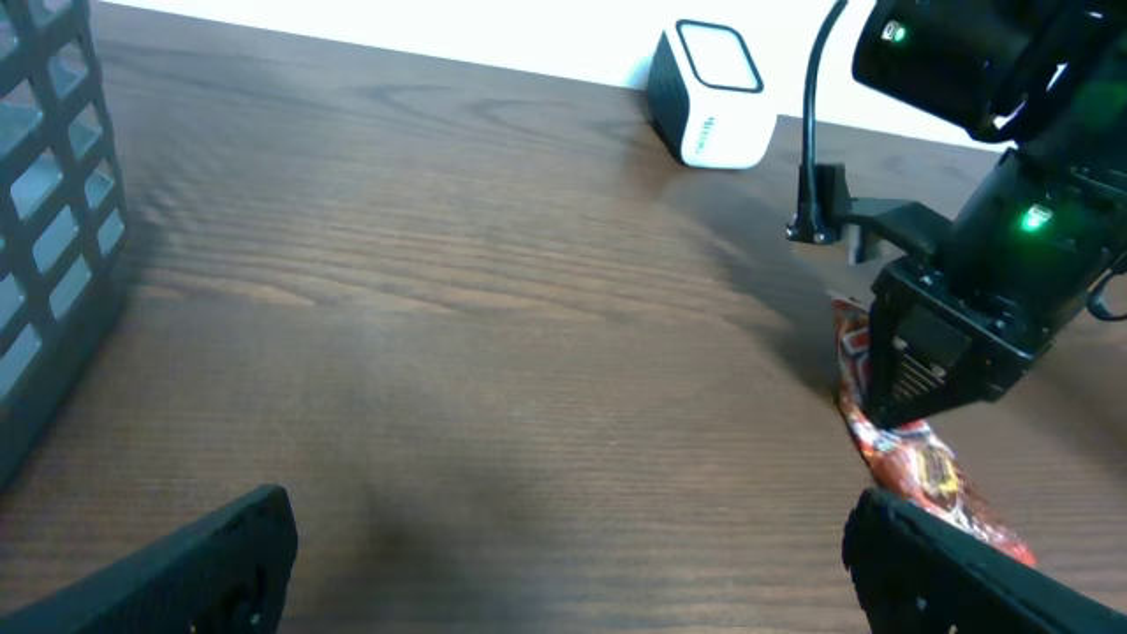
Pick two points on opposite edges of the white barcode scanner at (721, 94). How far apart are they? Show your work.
Actual span ≈ 11.3 cm
Opposite edges: (647, 94), (768, 94)
Span in pixels = 768 - 647 = 121 px
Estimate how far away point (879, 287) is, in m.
0.256
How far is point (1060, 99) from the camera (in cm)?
20.7
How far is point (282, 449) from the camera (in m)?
0.241
